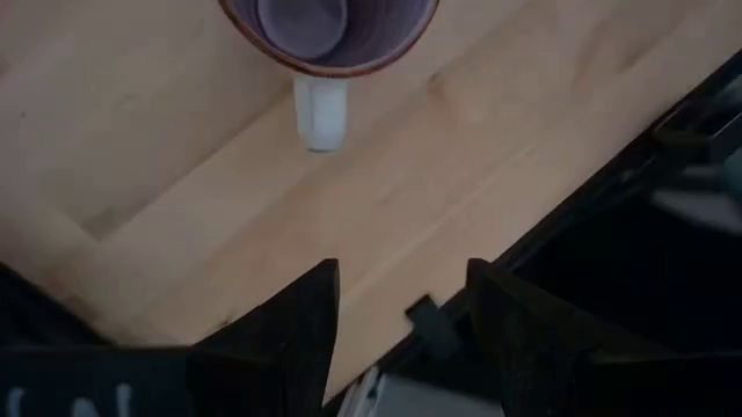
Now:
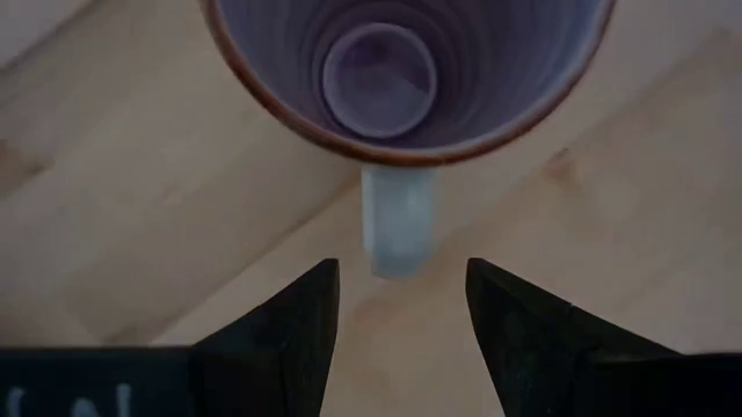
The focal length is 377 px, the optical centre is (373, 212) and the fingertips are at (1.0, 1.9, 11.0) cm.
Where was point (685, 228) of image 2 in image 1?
[521, 130]
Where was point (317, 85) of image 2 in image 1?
[253, 13]
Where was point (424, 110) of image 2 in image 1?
[340, 34]
